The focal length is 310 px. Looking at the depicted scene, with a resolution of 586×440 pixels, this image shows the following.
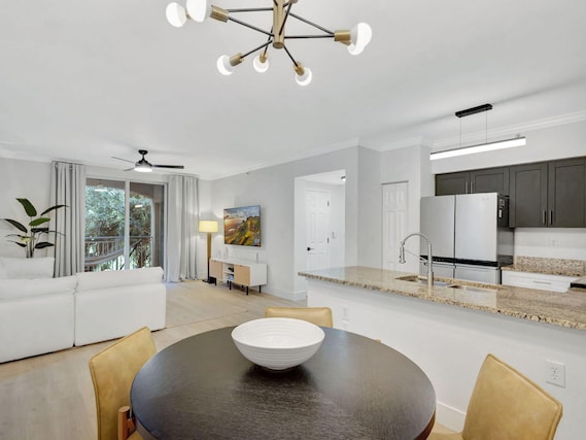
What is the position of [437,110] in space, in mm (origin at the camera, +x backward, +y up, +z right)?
(-3451, 1176, 1548)

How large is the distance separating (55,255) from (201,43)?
564 centimetres

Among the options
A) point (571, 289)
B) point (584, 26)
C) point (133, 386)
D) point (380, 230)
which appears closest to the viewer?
point (133, 386)

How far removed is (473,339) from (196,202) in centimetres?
674

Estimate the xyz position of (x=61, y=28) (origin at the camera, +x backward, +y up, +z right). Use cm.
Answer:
(-197, 123, -149)

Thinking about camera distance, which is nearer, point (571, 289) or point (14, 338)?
point (571, 289)

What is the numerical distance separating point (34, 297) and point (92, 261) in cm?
376

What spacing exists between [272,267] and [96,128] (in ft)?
11.9

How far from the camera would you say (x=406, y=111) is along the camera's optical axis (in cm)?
348

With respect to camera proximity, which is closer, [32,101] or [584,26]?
[584,26]

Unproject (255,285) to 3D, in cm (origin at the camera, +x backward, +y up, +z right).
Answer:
(-607, -128, -72)

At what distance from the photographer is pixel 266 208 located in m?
6.19

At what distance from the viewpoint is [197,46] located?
7.22 feet

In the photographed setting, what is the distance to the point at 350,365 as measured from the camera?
1267 mm

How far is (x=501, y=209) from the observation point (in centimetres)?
385

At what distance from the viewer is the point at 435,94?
3.02 metres

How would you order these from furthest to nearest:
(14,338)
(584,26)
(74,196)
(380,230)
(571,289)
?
(74,196) → (380,230) → (14,338) → (571,289) → (584,26)

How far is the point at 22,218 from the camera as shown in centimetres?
561

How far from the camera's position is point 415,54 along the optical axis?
2.33 m

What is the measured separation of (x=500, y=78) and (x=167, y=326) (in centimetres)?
451

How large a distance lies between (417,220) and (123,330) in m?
4.08

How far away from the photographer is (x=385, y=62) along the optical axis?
244 cm

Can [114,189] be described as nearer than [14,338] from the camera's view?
No
